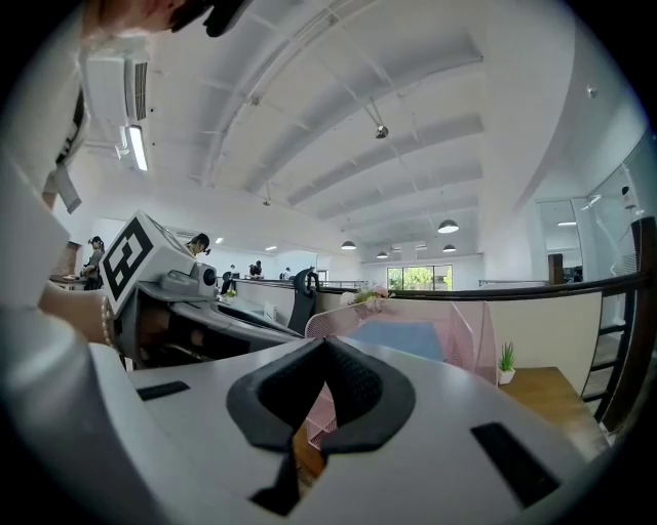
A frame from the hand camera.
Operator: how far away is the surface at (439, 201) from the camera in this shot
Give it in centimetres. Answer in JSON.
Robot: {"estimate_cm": 387.7}
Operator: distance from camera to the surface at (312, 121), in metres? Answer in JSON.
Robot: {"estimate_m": 2.101}
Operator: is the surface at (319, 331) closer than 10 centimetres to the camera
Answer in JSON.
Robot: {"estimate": false}
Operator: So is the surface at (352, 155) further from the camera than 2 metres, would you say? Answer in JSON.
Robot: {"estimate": true}
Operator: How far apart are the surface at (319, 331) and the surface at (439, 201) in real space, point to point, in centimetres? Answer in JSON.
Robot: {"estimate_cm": 530.8}
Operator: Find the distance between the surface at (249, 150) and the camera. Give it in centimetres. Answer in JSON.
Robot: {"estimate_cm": 264.9}
